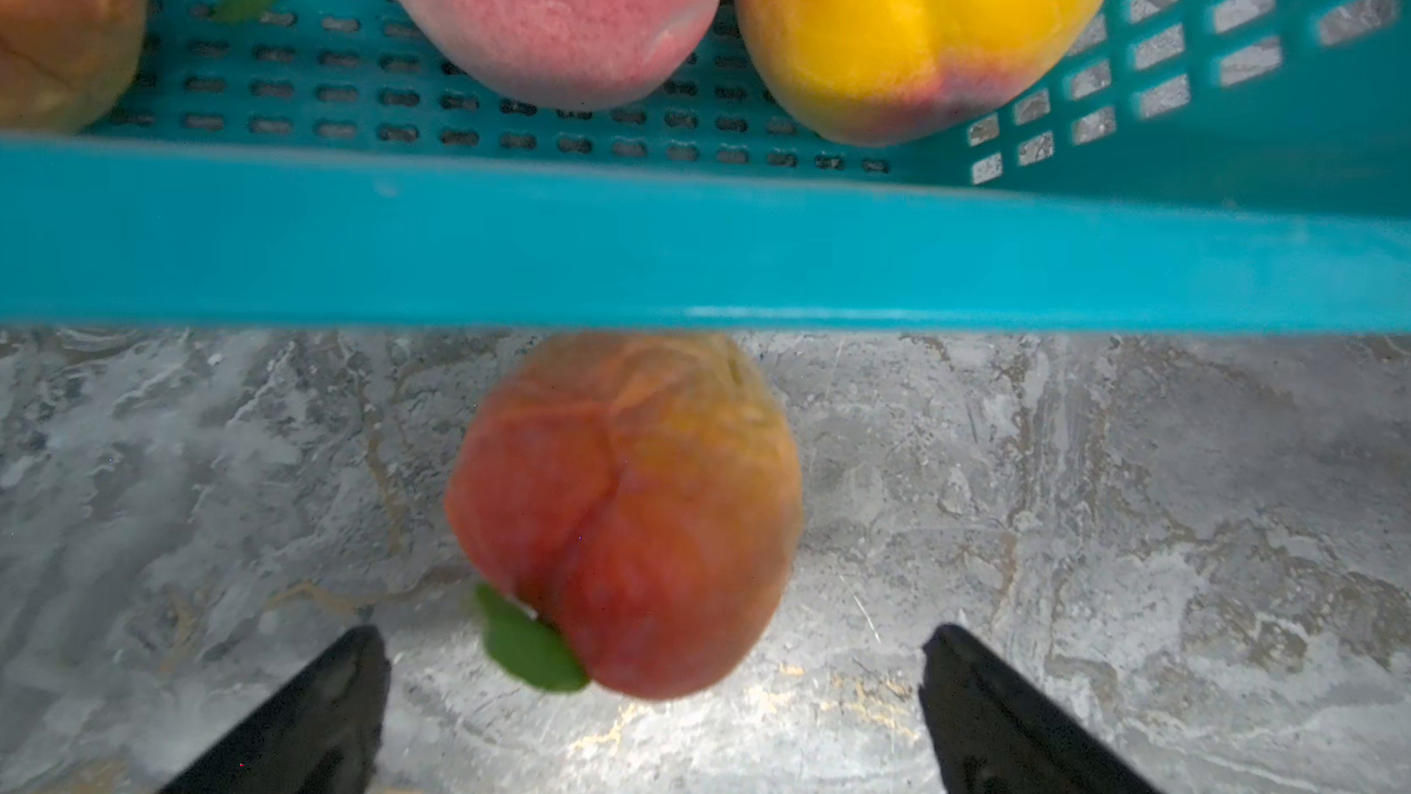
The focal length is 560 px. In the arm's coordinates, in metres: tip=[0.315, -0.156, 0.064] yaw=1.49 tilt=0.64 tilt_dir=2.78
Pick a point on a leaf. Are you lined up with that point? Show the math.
Leaf: pixel (524, 643)
Where the gripper would land, going straight down: (660, 660)
Offset right in the image ~ -0.023 m
Offset up in the image ~ 0.006 m
Image right, in the arm's axes = (cos(yaw), sin(yaw)) = (cos(1.49), sin(1.49)) = (0.081, 0.997)
Image up, in the arm's axes = (-sin(yaw), cos(yaw)) = (-0.997, 0.081)
Move = offset right * image right + offset up * image up = -0.023 * (0.081, 0.997) + 0.006 * (-0.997, 0.081) = (-0.008, -0.022) m
Goal = tip + move = (0.315, -0.156) + (-0.008, -0.022) = (0.307, -0.178) m
Length of the move = sqrt((-0.008)**2 + (-0.022)**2) = 0.023 m
Lined up (within 0.02 m)? 0.023 >= 0.02, so no
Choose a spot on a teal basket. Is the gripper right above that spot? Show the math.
Teal basket: pixel (1227, 172)
Where the gripper would land, going straight down: (660, 660)
Offset right in the image ~ 0.108 m
Offset up in the image ~ 0.082 m
Image right, in the arm's axes = (cos(yaw), sin(yaw)) = (cos(1.49), sin(1.49)) = (0.081, 0.997)
Image up, in the arm's axes = (-sin(yaw), cos(yaw)) = (-0.997, 0.081)
Move = offset right * image right + offset up * image up = 0.108 * (0.081, 0.997) + 0.082 * (-0.997, 0.081) = (-0.073, 0.114) m
Goal = tip + move = (0.315, -0.156) + (-0.073, 0.114) = (0.242, -0.042) m
Length of the move = sqrt((-0.073)**2 + 0.114**2) = 0.135 m
Lined up (within 0.02 m)? 0.135 >= 0.02, so no
